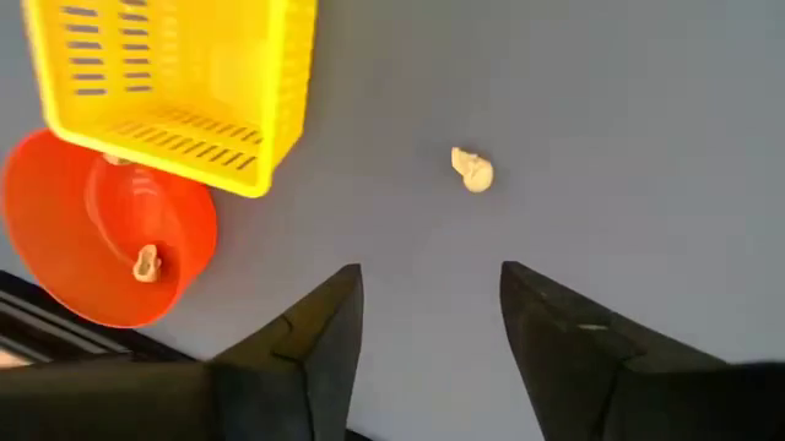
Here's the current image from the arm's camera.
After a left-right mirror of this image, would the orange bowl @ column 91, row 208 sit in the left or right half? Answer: right
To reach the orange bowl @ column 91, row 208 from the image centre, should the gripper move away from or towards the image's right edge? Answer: away from
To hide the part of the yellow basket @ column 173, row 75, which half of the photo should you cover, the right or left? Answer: left
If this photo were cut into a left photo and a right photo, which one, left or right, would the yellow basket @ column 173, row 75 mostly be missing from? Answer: right
